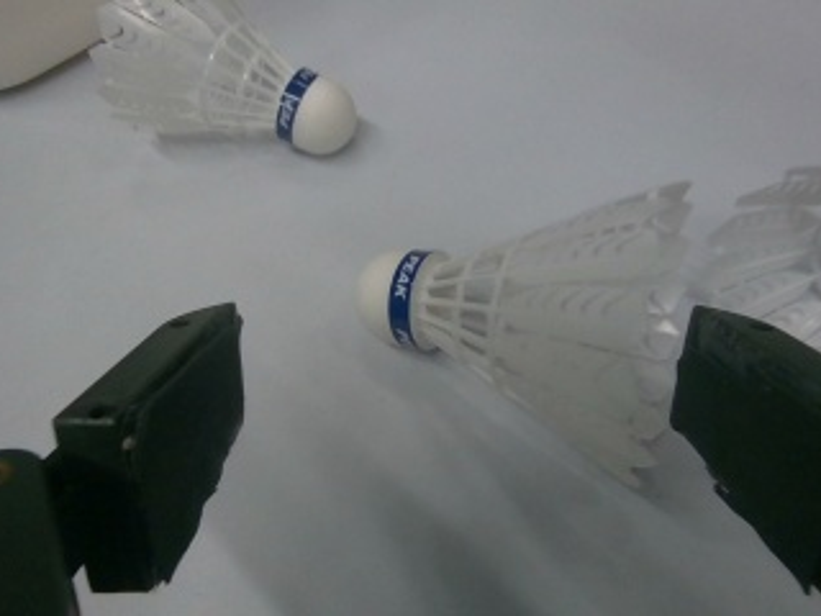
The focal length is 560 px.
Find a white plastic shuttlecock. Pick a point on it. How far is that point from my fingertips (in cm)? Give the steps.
Where the fingertips would meet: pixel (446, 339), depth: about 11.2 cm
White plastic shuttlecock: pixel (196, 73), depth: about 18.2 cm
Ahead = object depth - fingertip depth = 18.2 - 11.2 = 7.0 cm
Right of the fingertips: about -7.6 cm
Down from the fingertips: about -8.3 cm
Distance = sqrt(ahead^2 + right^2 + down^2) = sqrt(7.0^2 + (-7.6)^2 + (-8.3)^2) = 13.3 cm
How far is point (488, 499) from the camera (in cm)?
13.5
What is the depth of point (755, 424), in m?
0.075
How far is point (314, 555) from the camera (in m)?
0.132
